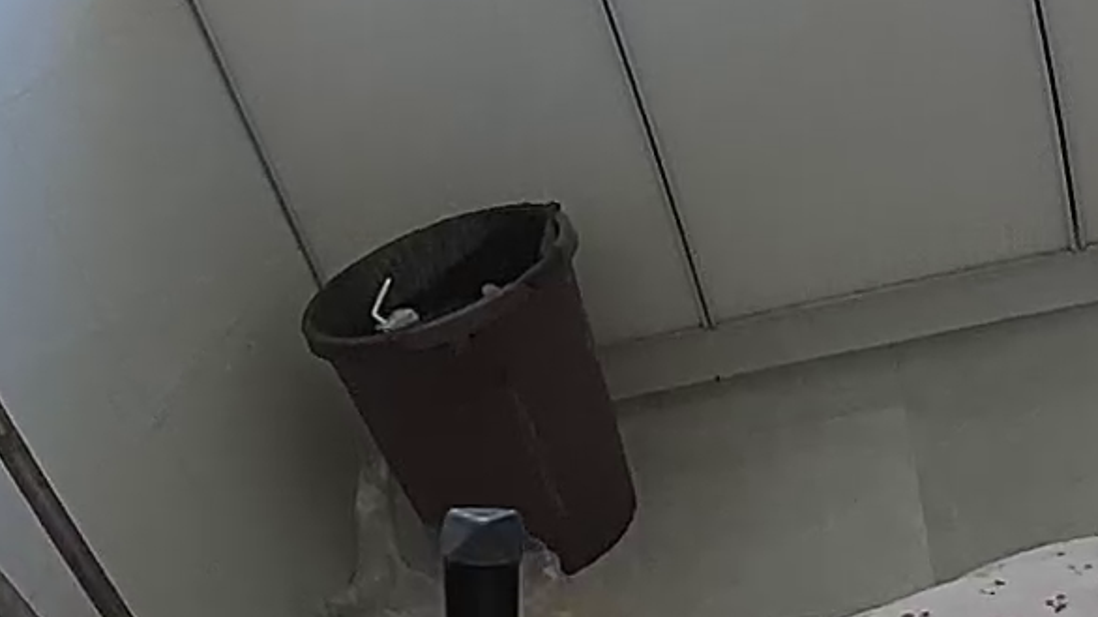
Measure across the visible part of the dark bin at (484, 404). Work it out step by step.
True size: about 21.6 cm
Edge pixels: (367, 427), (601, 374)
Size in pixels = sqrt((601 - 367)^2 + (427 - 374)^2) = 240 px
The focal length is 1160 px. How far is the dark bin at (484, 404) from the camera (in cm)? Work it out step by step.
Distance = focal length * true size / size in pixels = 1160 * 21.6 / 240 = 104.4 cm
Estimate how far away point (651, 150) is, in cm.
111.8
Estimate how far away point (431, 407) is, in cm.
99.3
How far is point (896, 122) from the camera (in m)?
1.049
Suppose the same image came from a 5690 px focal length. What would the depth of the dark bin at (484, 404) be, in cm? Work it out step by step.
Distance = focal length * true size / size in pixels = 5690 * 21.6 / 240 = 512.1 cm
